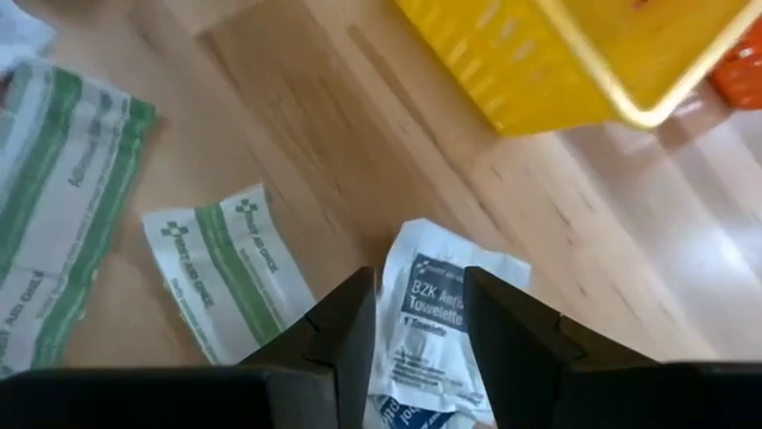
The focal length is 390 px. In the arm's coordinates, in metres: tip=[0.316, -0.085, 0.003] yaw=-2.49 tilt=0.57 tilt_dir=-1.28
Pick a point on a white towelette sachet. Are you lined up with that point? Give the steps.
White towelette sachet: pixel (439, 312)
Where the gripper would land: (413, 281)
Gap right in the image ≈ 0.010 m
Gap up in the image ≈ -0.010 m
Image right, in the arm's axes = (cos(yaw), sin(yaw)) = (cos(-2.49), sin(-2.49)) = (-0.795, -0.606)
Image up, in the arm's axes = (-sin(yaw), cos(yaw)) = (0.606, -0.795)
Move = gap right × image right + gap up × image up = 0.010 × (-0.795, -0.606) + (-0.010) × (0.606, -0.795) = (-0.014, 0.002) m
Target = tip + move = (0.316, -0.085) + (-0.014, 0.002) = (0.302, -0.083) m
Length of the move = √((-0.014)² + 0.002²) = 0.014 m
Lined up (within 0.02 m)? 0.014 < 0.02, so yes
